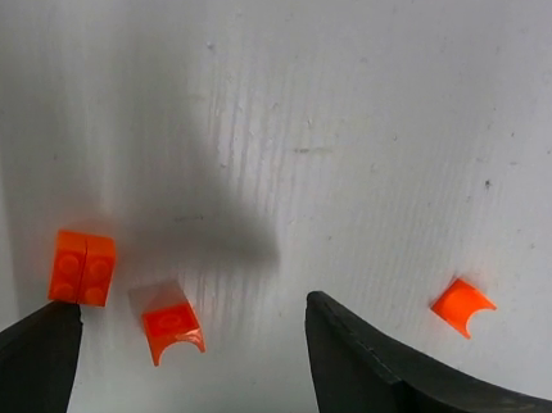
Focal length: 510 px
Along the camera's viewing axis, the orange two-stud brick located at [82, 267] is 0.14 meters out.
